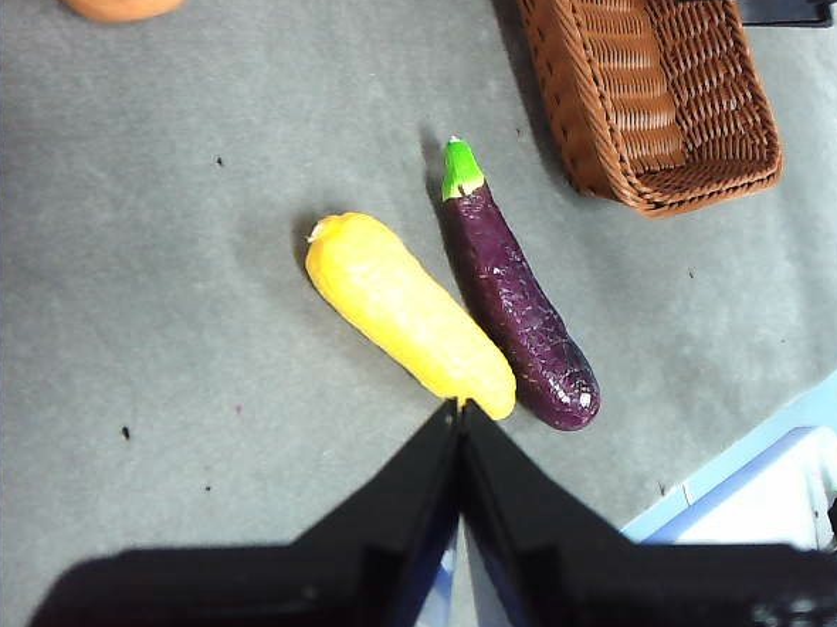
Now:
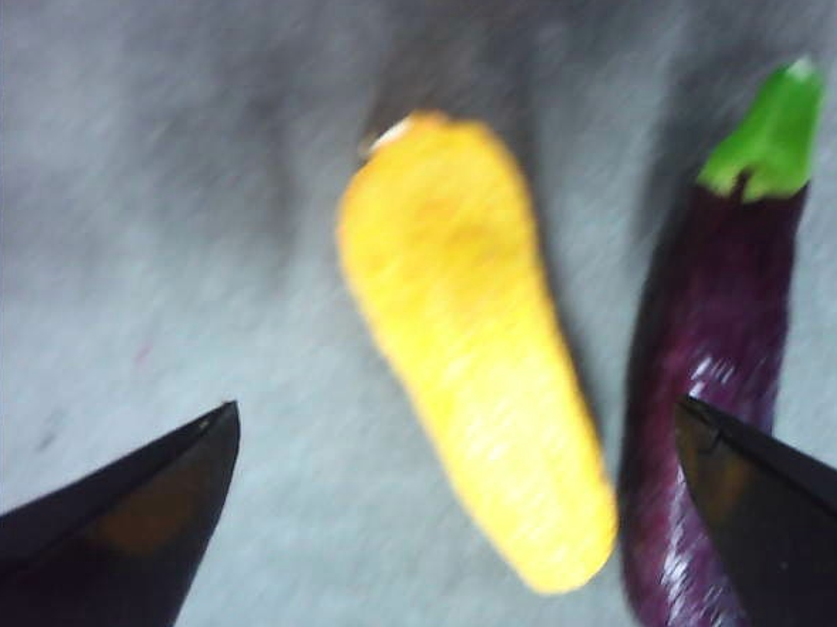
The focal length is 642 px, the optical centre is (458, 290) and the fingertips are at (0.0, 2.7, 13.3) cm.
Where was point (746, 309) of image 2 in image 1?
[497, 236]
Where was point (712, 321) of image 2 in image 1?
[487, 249]
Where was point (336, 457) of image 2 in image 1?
[363, 420]
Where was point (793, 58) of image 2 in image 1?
[447, 142]
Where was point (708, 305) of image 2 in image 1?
[481, 243]
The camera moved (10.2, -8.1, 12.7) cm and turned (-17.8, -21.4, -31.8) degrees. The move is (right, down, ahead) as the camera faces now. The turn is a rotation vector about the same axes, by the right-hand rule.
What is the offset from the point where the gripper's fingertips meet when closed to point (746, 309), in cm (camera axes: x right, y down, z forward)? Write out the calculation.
Same point in image 1: (497, 236)
Lens distortion: small
Corrected for the turn = (497, 236) rotated by (17.8, 21.4, 31.8) degrees = (847, 123)
Shift in y = 123 - 309 = -186 px
Pixels from centre = 123 - 290 = -167 px
Depth = (focal length * move down - pixels from centre * move ahead) / shift = (642 * (-8.1) - (-167) * 12.7) / (-186) = (-5200.2 - (-2120.9)) / (-186) = -3079.3 / (-186) = 16.6 cm
Right of the camera = (x - centre x) * depth / focal length = (746 - 458) * 16.6 / 642 = 7.4 cm
Down from the camera = (y - centre y) * depth / focal length = (309 - 290) * 16.6 / 642 = 0.5 cm
Offset = (right, down, depth) - fingertips = (7.4, 0.5, 16.6) - (0.0, 2.7, 13.3) = (7.4, -2.2, 3.3) cm
Would closing now pinch that exact spot? no
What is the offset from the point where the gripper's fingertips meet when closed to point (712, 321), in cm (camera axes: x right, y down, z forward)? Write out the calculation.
Same point in image 1: (487, 249)
Lens distortion: small
Corrected for the turn = (487, 249) rotated by (17.8, 21.4, 31.8) degrees = (825, 131)
Shift in y = 131 - 321 = -190 px
Pixels from centre = 131 - 290 = -159 px
Depth = (focal length * move down - pixels from centre * move ahead) / shift = (642 * (-8.1) - (-159) * 12.7) / (-190) = (-5200.2 - (-2019.3)) / (-190) = -3180.9 / (-190) = 16.7 cm
Right of the camera = (x - centre x) * depth / focal length = (712 - 458) * 16.7 / 642 = 6.6 cm
Down from the camera = (y - centre y) * depth / focal length = (321 - 290) * 16.7 / 642 = 0.8 cm
Offset = (right, down, depth) - fingertips = (6.6, 0.8, 16.7) - (0.0, 2.7, 13.3) = (6.6, -1.9, 3.4) cm
Would closing now pinch that exact spot? no
